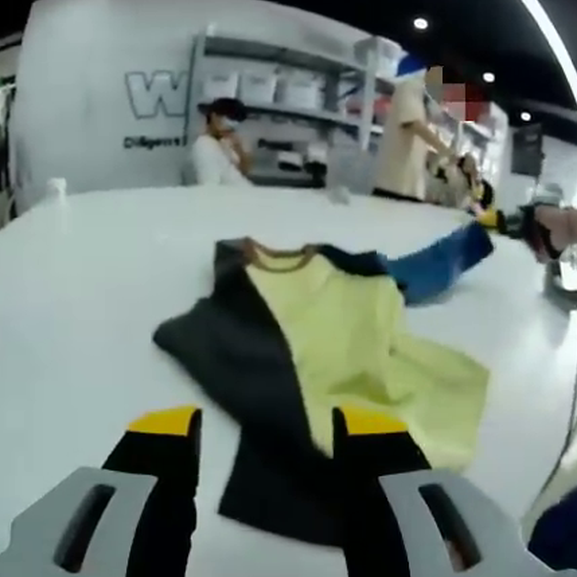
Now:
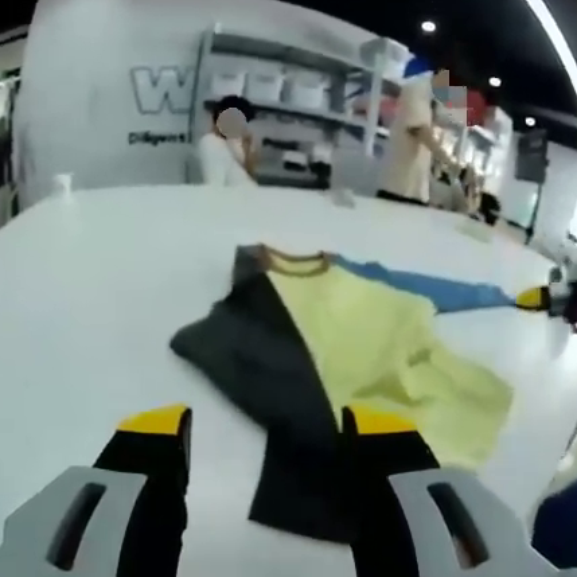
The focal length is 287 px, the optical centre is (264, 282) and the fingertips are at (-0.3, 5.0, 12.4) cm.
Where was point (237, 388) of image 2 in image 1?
[216, 382]
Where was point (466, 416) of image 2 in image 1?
[446, 408]
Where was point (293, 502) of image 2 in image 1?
[276, 501]
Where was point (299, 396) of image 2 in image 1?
[275, 390]
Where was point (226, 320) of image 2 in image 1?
[208, 315]
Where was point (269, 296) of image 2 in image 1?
[249, 291]
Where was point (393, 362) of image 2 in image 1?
[372, 356]
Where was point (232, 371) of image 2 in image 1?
[212, 366]
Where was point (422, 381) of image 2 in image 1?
[402, 374]
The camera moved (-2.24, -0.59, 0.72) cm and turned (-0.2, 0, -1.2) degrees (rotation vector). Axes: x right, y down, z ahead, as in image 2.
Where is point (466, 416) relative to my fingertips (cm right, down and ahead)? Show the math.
Same point in image 1: (446, 408)
Lens distortion: too large to triangulate
Depth ≈ 20.4 cm
Right of the camera ≈ 19.5 cm
Down from the camera ≈ 13.0 cm
From the fingertips = (right, down, depth) − fingertips = (19.5, 13.0, 20.4) − (-0.3, 5.0, 12.4) = (19.8, 8.0, 8.0) cm
Between the fingers? no
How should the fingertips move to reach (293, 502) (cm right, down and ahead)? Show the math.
Same point in image 1: (276, 501)
Lens distortion: too large to triangulate
Depth ≈ 14.8 cm
Right of the camera ≈ 1.9 cm
Down from the camera ≈ 14.6 cm
From the fingertips = (right, down, depth) − fingertips = (1.9, 14.6, 14.8) − (-0.3, 5.0, 12.4) = (2.2, 9.6, 2.4) cm
Between the fingers? no
